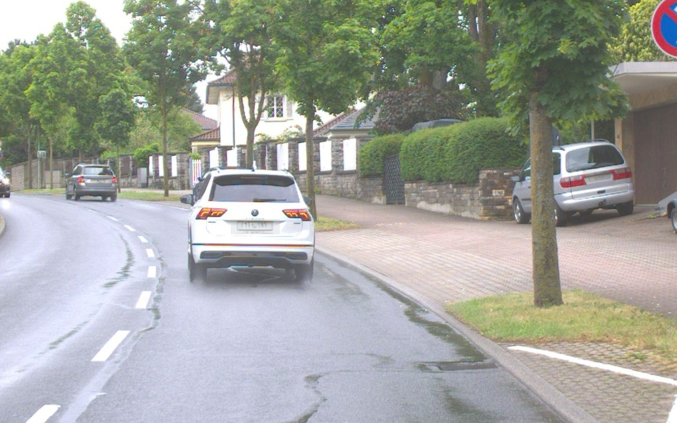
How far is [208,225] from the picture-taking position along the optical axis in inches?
997

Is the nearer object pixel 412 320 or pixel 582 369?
pixel 582 369

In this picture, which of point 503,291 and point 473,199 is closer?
point 503,291

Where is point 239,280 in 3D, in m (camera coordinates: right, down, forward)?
(-1.36, 0.95, 24.67)

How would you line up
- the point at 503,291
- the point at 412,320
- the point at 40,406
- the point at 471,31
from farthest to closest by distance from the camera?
the point at 471,31 → the point at 503,291 → the point at 412,320 → the point at 40,406

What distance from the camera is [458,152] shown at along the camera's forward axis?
4878 cm

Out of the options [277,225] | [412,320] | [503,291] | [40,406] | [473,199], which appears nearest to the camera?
[40,406]

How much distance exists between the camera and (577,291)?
65.6ft

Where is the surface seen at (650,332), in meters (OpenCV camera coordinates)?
(2.70, 1.04, 15.50)

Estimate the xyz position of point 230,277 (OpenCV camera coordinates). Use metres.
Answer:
(-1.51, 0.92, 25.03)

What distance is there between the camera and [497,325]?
1736 cm

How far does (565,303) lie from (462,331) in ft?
6.86

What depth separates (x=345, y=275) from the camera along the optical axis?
25.9m

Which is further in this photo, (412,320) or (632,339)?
(412,320)

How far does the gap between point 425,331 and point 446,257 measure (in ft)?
38.0

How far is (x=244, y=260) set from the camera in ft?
84.0

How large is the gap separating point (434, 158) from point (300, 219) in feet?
87.6

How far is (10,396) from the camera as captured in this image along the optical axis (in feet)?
39.7

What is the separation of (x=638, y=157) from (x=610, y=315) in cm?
2194

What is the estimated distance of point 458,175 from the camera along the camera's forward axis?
49.6 metres

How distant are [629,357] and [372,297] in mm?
7960

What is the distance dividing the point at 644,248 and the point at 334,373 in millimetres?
14993

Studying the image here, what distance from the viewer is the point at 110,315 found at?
61.4 ft
